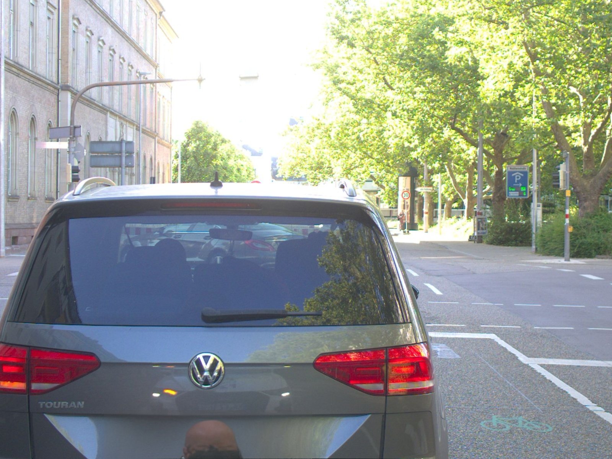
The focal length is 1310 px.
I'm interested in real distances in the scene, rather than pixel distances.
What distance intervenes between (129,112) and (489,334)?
4726 cm

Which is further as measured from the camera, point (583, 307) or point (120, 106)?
point (120, 106)

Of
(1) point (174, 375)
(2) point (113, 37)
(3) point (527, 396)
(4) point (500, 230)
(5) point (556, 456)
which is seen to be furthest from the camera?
(4) point (500, 230)

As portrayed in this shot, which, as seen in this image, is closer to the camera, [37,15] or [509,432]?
[509,432]

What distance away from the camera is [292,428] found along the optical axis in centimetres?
437

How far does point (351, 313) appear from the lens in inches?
177

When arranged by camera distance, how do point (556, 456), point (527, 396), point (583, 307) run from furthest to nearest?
1. point (583, 307)
2. point (527, 396)
3. point (556, 456)

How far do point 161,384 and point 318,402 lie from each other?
20.8 inches

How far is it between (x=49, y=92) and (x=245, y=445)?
42139mm

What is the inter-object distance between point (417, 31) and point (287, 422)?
182ft

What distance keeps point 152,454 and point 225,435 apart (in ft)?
0.82

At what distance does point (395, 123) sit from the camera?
7855 cm

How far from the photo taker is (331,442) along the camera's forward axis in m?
4.45

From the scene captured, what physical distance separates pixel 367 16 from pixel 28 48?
23.8m

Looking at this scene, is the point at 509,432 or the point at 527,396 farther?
the point at 527,396

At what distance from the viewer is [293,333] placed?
4.41 metres

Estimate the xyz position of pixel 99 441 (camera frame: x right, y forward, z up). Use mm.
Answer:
(-699, 4431, -712)

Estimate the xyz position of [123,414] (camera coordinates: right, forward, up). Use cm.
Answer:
(-61, 435, -61)

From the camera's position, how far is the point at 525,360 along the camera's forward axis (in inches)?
538

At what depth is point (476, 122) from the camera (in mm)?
65562

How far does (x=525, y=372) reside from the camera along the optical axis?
1266 cm

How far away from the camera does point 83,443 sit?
440 cm

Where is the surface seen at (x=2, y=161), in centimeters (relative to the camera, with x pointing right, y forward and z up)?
(-913, 3933, 203)
